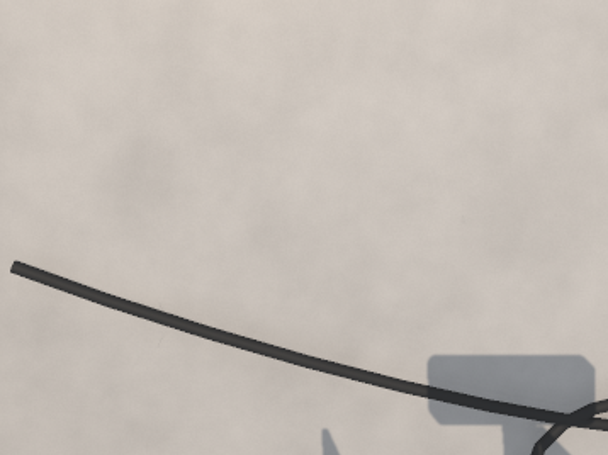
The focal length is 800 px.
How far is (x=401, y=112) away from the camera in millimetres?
352

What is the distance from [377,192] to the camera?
1.183 feet

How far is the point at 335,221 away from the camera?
364 millimetres

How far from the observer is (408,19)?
344 mm

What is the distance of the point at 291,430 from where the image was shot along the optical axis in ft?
1.27

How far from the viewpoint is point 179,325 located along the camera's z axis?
1.224 ft
